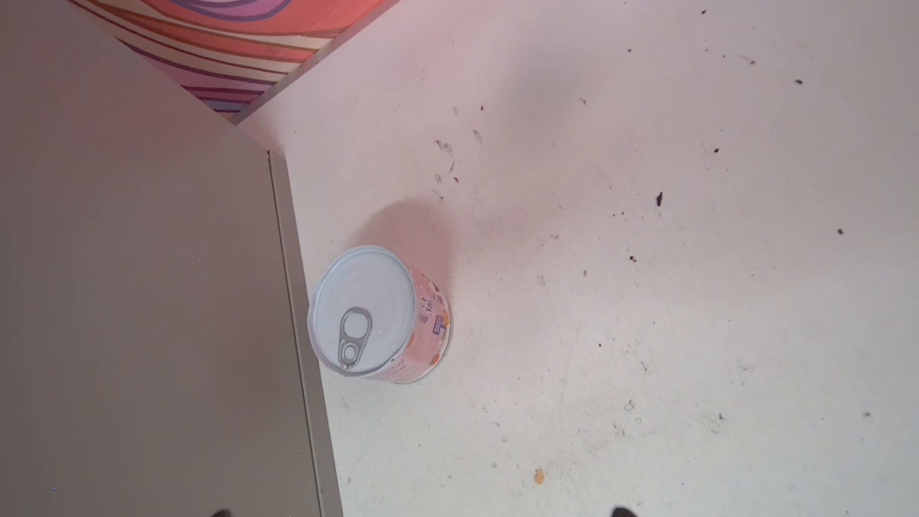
The estimated depth of the can from the camera is 249 mm.
The span of the can from edge to edge is 90 mm.
